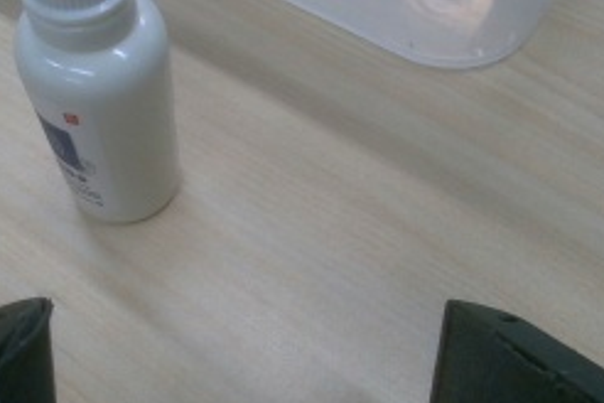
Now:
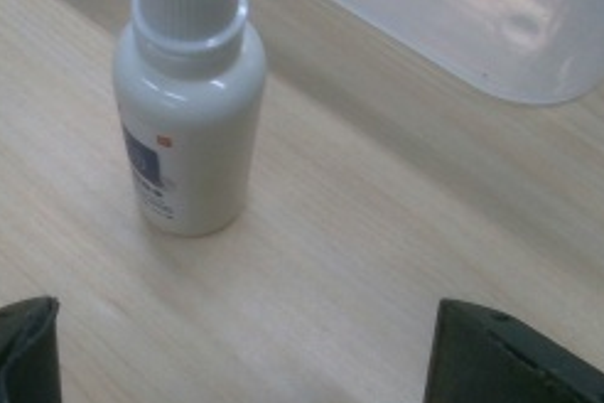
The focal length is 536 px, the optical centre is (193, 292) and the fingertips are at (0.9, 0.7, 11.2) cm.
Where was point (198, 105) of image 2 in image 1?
[103, 79]
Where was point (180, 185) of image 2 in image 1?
[100, 166]
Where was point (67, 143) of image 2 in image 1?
[2, 144]
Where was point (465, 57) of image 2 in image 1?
[388, 28]
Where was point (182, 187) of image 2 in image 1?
[103, 169]
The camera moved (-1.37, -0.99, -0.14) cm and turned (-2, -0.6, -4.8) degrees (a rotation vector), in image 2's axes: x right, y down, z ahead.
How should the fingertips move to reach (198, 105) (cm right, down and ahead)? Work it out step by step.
In image 1: (103, 79)
Lens distortion: small
With the camera's turn undone = (103, 79) rotated by (2, 0.6, 4.8) degrees = (127, 51)
Shift in x = 127 - 198 = -71 px
Pixels from centre = 127 - 193 = -66 px
Depth = (focal length * move right - pixels from centre * move ahead) / shift = (536 * (-1.37) - (-66) * (-0.14)) / (-71) = (-734.32 - 9.24) / (-71) = -743.56 / (-71) = 10.5 cm
Right of the camera = (x - centre x) * depth / focal length = (198 - 193) * 10.5 / 536 = 0.1 cm
Down from the camera = (y - centre y) * depth / focal length = (105 - 292) * 10.5 / 536 = -3.7 cm
From the fingertips = (right, down, depth) - fingertips = (0.1, -3.7, 10.5) - (0.9, 0.7, 11.2) = (-0.8, -4.4, -0.7) cm
Would the fingertips close on that exact spot? no
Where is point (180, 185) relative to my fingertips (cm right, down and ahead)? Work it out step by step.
In image 1: (100, 166)
Lens distortion: small
With the camera's turn undone = (100, 166) rotated by (2, 0.6, 4.8) degrees = (117, 139)
Shift in x = 117 - 180 = -63 px
Pixels from centre = 117 - 193 = -76 px
Depth = (focal length * move right - pixels from centre * move ahead) / shift = (536 * (-1.37) - (-76) * (-0.14)) / (-63) = (-734.32 - 10.64) / (-63) = -744.96 / (-63) = 11.8 cm
Right of the camera = (x - centre x) * depth / focal length = (180 - 193) * 11.8 / 536 = -0.3 cm
Down from the camera = (y - centre y) * depth / focal length = (185 - 292) * 11.8 / 536 = -2.4 cm
From the fingertips = (right, down, depth) - fingertips = (-0.3, -2.4, 11.8) - (0.9, 0.7, 11.2) = (-1.2, -3.1, 0.6) cm
Would the fingertips close on that exact spot? no
